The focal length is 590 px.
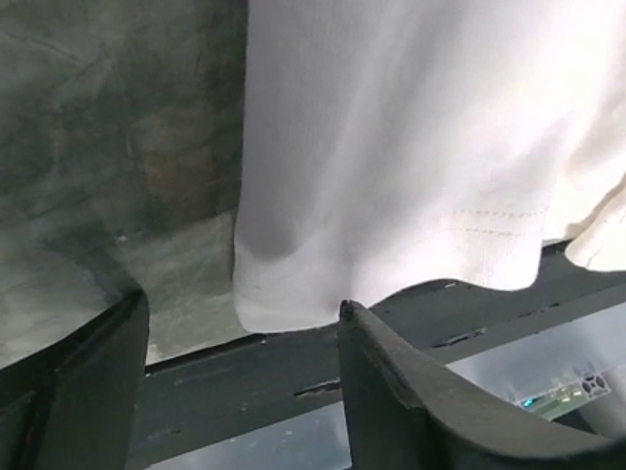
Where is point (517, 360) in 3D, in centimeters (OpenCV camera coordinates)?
(13.9, 8.6, 40.9)

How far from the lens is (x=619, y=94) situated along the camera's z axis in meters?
0.130

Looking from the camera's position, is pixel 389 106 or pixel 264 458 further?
pixel 264 458

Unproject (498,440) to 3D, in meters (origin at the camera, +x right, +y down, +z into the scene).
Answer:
(0.020, 0.023, 0.066)

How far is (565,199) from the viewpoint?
0.526 ft

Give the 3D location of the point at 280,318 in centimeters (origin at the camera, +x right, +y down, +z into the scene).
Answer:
(-0.9, 2.2, 15.5)

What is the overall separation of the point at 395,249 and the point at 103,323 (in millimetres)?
73

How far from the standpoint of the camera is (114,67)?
8.2 cm

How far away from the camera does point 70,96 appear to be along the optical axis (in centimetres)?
8.4

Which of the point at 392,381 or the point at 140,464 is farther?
the point at 140,464

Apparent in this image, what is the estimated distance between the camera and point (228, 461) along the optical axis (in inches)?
14.24

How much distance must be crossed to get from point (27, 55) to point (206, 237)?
0.064m

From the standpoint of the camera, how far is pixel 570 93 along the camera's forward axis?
0.409 ft

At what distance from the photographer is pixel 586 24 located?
4.28 inches

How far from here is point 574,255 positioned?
17.4 cm

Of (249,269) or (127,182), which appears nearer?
(127,182)

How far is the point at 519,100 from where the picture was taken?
0.119 m

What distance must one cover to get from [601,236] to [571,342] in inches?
11.38

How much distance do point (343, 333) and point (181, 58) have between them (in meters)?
0.081

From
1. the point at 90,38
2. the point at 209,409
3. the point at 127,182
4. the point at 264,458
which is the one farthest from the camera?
the point at 264,458

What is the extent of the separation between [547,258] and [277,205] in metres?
0.157

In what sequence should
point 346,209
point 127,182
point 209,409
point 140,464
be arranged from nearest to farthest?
1. point 127,182
2. point 346,209
3. point 209,409
4. point 140,464
